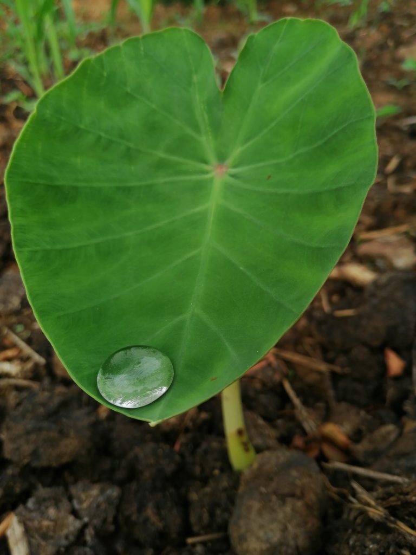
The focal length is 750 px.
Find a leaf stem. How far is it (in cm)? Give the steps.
Position in the image: (235, 428)
Edges: (229, 385), (242, 469)
Size in the image = √((242 − 229)² + (469 − 385)²) = 85 px
True size ≈ 2.4 cm
Distance from the camera = focal length × true size / size in the image = 750 × 2.4 / 85 = 21.2 cm
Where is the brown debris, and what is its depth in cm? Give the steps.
Position in the image: (353, 273)
Edges: (332, 271), (376, 276)
Size in the image = √((376 − 332)² + (276 − 271)²) = 44 px
True size ≈ 1.7 cm
Distance from the camera = focal length × true size / size in the image = 750 × 1.7 / 44 = 29.0 cm
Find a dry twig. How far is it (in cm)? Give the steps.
Position in the image: (364, 472)
Edges: (322, 463), (408, 481)
Size in the image = √((408 − 322)² + (481 − 463)²) = 88 px
True size ≈ 2.6 cm
Distance from the camera = focal length × true size / size in the image = 750 × 2.6 / 88 = 22.2 cm
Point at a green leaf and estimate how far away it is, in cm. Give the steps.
Position in the image: (189, 201)
Edges: (50, 340), (347, 46)
Size in the image = √((347 − 50)² + (340 − 46)²) = 418 px
True size ≈ 10.6 cm
Distance from the camera = focal length × true size / size in the image = 750 × 10.6 / 418 = 19.0 cm
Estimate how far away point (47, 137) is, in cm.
19.2
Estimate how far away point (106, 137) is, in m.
0.20
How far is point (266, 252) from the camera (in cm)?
18.4
